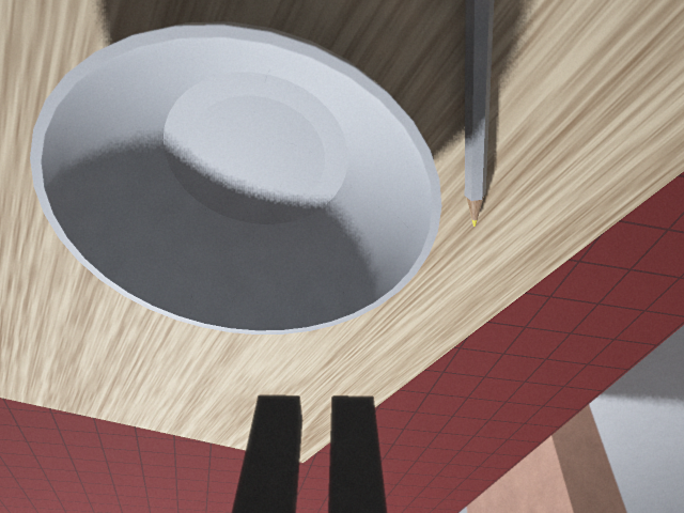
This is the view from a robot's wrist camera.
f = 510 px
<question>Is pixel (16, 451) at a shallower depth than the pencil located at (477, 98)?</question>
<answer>No.</answer>
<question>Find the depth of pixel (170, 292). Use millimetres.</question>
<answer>Roughly 210 mm.</answer>
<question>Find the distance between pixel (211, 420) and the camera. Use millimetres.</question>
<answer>Roughly 367 mm.</answer>
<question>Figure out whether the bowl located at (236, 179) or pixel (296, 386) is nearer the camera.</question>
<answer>The bowl located at (236, 179).</answer>
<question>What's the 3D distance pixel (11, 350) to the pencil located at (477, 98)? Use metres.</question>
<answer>Roughly 0.292 m.</answer>
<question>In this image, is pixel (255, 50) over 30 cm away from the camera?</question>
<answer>No.</answer>
